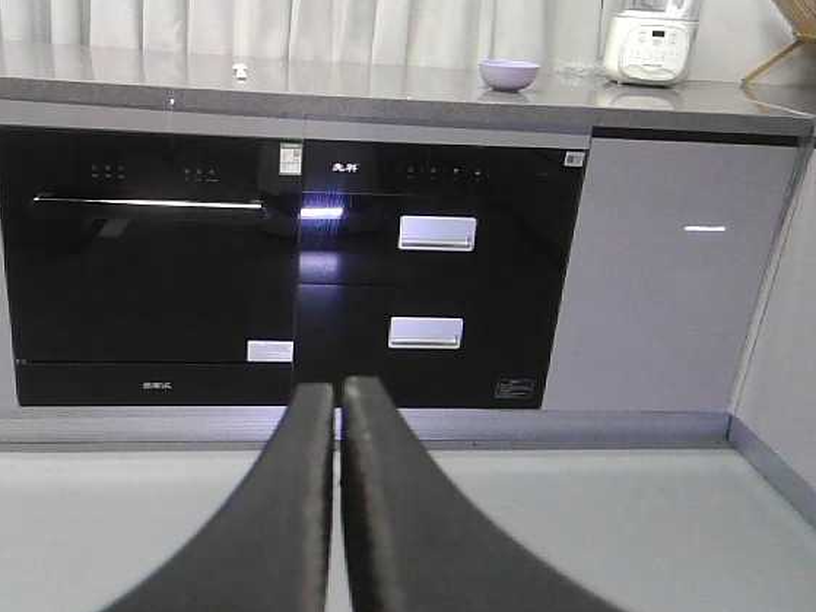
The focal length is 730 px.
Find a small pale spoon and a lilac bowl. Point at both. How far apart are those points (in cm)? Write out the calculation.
Small pale spoon: at (240, 69), depth: about 161.3 cm
Lilac bowl: at (510, 73), depth: about 154.6 cm
Gap in the image plane: about 58.1 cm
Depth gap = 161.3 - 154.6 = 6.7 cm
Total distance = sqrt(gap in the image plane^2 + depth gap^2) = sqrt(58.1^2 + 6.7^2) = 58.5 cm
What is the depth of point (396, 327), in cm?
160.2
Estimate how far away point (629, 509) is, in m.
1.550
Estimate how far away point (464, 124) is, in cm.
144.3
